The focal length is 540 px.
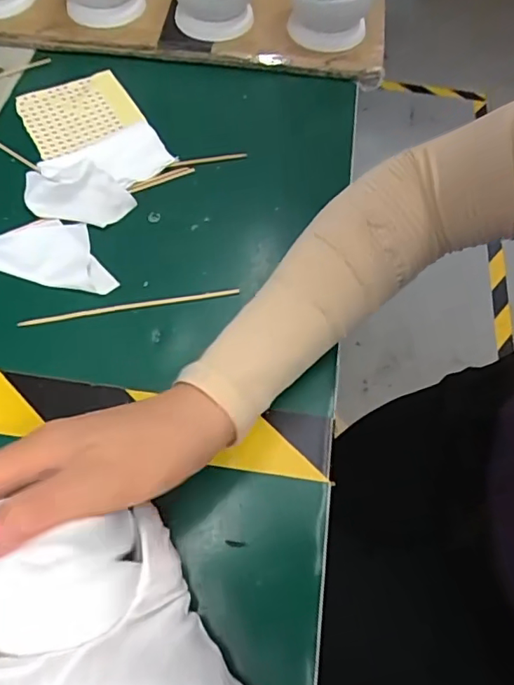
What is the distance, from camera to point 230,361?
0.269 metres

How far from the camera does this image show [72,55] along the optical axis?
0.494 m

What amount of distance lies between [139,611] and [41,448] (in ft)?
0.265

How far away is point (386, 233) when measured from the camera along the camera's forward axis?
313mm

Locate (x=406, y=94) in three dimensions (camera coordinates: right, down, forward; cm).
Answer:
(47.8, -79.4, 168.7)

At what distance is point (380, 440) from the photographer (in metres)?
0.509

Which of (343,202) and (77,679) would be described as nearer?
(77,679)

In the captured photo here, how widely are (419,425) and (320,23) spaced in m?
0.379

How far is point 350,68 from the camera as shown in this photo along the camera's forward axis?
485 millimetres

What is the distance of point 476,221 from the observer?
311 millimetres

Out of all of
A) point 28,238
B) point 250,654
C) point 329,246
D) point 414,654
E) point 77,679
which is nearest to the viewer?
point 77,679

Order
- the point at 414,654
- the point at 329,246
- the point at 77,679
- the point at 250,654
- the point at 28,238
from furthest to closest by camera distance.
the point at 414,654 → the point at 28,238 → the point at 329,246 → the point at 250,654 → the point at 77,679

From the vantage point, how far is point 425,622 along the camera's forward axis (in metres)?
0.479

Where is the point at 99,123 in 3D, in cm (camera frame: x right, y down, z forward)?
(-13.2, -18.5, 44.8)

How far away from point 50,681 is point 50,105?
420 millimetres

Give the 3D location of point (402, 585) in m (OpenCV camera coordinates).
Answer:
(0.128, 0.212, 0.489)

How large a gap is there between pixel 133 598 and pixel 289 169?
0.427m

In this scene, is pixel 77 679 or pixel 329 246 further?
pixel 329 246

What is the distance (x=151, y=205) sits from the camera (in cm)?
40.6

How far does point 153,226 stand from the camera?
0.397 metres

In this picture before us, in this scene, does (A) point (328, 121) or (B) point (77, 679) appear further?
(A) point (328, 121)

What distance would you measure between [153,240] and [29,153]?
0.431ft

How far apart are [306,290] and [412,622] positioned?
0.341 m
